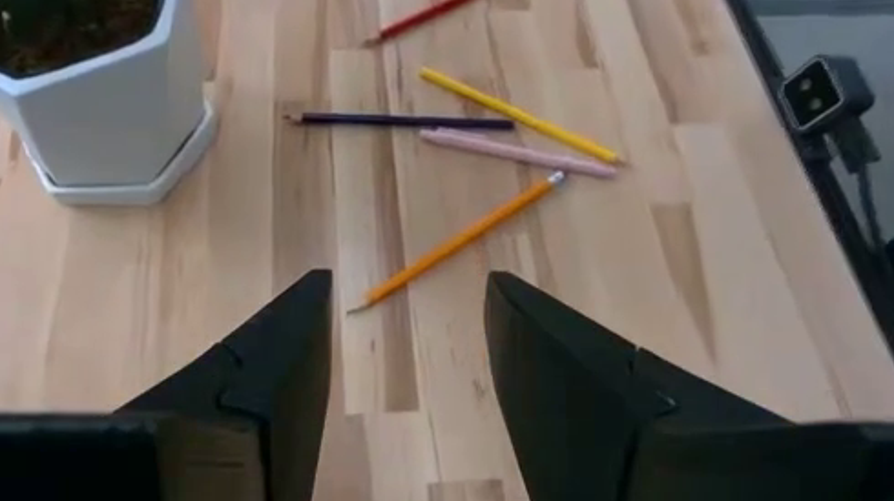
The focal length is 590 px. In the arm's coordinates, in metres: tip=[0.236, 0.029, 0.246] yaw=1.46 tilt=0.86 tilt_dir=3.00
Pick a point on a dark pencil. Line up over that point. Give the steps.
Dark pencil: pixel (311, 119)
Spot straight below the gripper: (365, 456)
Error right in the picture ≈ -0.042 m
Error up in the picture ≈ 0.232 m
Picture right, in the arm's axes = (cos(yaw), sin(yaw)) = (cos(1.46), sin(1.46)) = (0.111, 0.994)
Picture up, in the arm's axes = (-sin(yaw), cos(yaw)) = (-0.994, 0.111)
Move = error right × picture right + error up × picture up = -0.042 × (0.111, 0.994) + 0.232 × (-0.994, 0.111) = (-0.235, -0.016) m
Goal = tip + move = (0.236, 0.029) + (-0.235, -0.016) = (0.001, 0.013) m
Distance to move = √((-0.235)² + (-0.016)²) = 0.236 m
Already lined up (within 0.02 m)? 0.236 ≥ 0.02, so no
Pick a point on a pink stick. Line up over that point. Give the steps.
Pink stick: pixel (467, 141)
Spot straight below the gripper: (365, 456)
Error right in the picture ≈ 0.076 m
Error up in the picture ≈ 0.219 m
Picture right, in the arm's axes = (cos(yaw), sin(yaw)) = (cos(1.46), sin(1.46)) = (0.111, 0.994)
Picture up, in the arm's axes = (-sin(yaw), cos(yaw)) = (-0.994, 0.111)
Move = error right × picture right + error up × picture up = 0.076 × (0.111, 0.994) + 0.219 × (-0.994, 0.111) = (-0.209, 0.100) m
Goal = tip + move = (0.236, 0.029) + (-0.209, 0.100) = (0.027, 0.129) m
Distance to move = √((-0.209)² + 0.100²) = 0.232 m
Already lined up (within 0.02 m)? 0.232 ≥ 0.02, so no
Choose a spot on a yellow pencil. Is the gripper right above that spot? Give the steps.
Yellow pencil: pixel (427, 73)
Spot straight below the gripper: (365, 456)
Error right in the picture ≈ 0.048 m
Error up in the picture ≈ 0.281 m
Picture right, in the arm's axes = (cos(yaw), sin(yaw)) = (cos(1.46), sin(1.46)) = (0.111, 0.994)
Picture up, in the arm's axes = (-sin(yaw), cos(yaw)) = (-0.994, 0.111)
Move = error right × picture right + error up × picture up = 0.048 × (0.111, 0.994) + 0.281 × (-0.994, 0.111) = (-0.274, 0.079) m
Goal = tip + move = (0.236, 0.029) + (-0.274, 0.079) = (-0.038, 0.108) m
Distance to move = √((-0.274)² + 0.079²) = 0.285 m
Lined up (within 0.02 m)? 0.285 ≥ 0.02, so no
